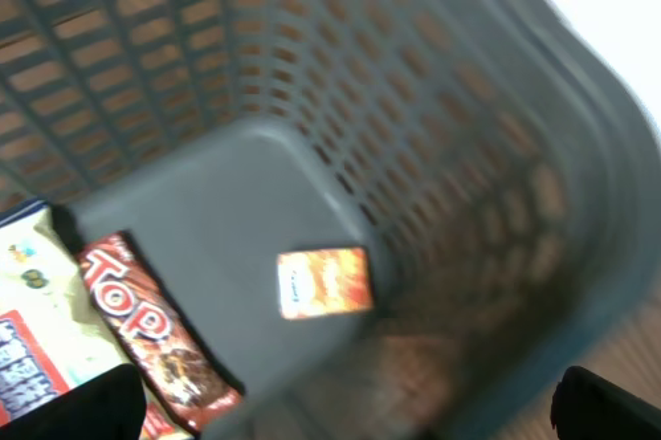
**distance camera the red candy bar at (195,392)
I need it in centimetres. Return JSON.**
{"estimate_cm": 33.1}

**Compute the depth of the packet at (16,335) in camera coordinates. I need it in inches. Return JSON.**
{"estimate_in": 11.7}

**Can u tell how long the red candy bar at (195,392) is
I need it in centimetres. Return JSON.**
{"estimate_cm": 17.0}

